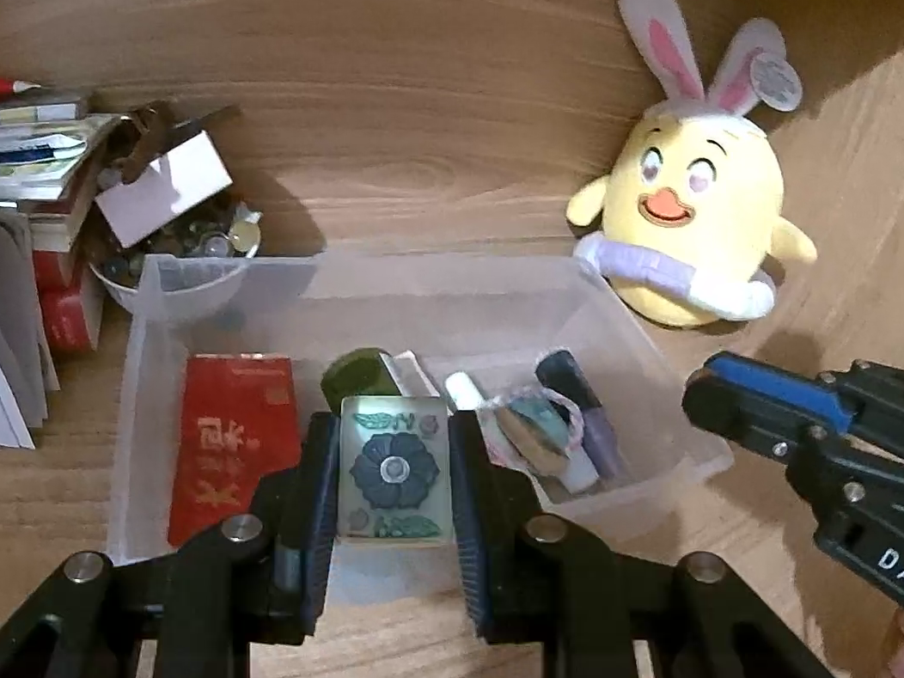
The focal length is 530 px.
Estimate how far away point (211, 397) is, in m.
0.237
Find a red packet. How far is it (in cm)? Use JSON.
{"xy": [227, 442], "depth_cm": 21.9}
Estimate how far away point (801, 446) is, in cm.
11.8
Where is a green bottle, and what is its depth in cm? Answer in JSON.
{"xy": [353, 372], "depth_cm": 25.4}
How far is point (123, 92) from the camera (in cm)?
28.6
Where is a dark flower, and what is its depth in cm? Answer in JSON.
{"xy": [393, 468], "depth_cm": 11.7}
